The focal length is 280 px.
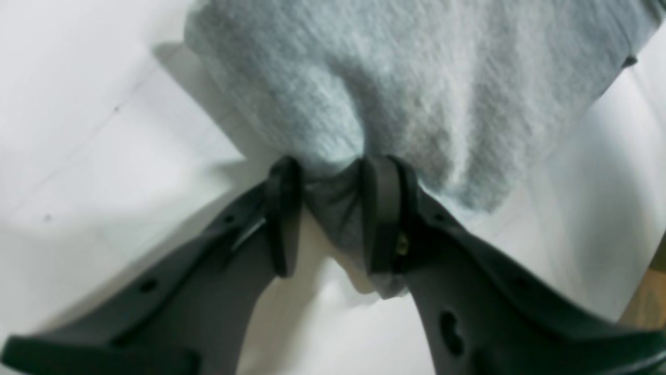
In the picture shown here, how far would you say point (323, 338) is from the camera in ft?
0.405

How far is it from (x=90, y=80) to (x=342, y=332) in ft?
0.440

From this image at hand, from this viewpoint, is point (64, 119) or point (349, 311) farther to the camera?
point (349, 311)

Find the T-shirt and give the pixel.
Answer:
(395, 83)

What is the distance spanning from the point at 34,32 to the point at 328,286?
0.135 m

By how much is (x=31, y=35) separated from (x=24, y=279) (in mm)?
79

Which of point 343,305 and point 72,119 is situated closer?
point 72,119

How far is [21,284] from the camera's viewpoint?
0.298ft

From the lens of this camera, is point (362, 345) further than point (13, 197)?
Yes

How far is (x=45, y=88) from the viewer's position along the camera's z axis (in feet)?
0.292

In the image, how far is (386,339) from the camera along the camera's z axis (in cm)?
13.2

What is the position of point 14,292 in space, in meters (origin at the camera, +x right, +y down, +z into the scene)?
(-0.106, 0.034, 0.090)

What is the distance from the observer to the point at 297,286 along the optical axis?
0.395ft

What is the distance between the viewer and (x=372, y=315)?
0.425ft

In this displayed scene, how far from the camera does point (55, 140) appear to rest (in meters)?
0.091

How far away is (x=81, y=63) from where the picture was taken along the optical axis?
0.091 meters

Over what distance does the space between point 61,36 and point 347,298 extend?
0.140 meters

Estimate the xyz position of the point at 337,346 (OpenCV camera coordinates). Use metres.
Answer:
(0.000, 0.069, 0.125)
